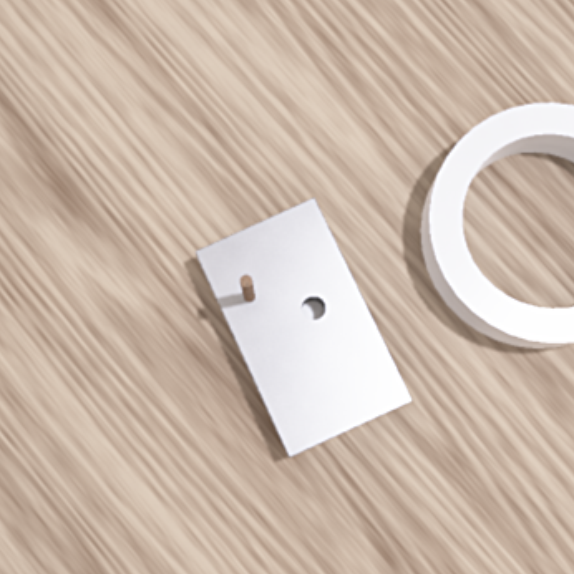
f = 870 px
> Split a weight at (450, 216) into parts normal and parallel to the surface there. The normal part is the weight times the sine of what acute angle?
90 degrees
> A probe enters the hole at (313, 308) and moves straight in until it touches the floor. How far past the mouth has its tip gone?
14 mm
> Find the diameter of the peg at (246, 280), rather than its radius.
5 mm
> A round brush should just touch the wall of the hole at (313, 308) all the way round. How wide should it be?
11 mm
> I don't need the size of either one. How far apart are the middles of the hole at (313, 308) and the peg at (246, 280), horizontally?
28 mm
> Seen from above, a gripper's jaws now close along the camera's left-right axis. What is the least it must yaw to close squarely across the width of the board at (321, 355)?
26 degrees
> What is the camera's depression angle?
80 degrees
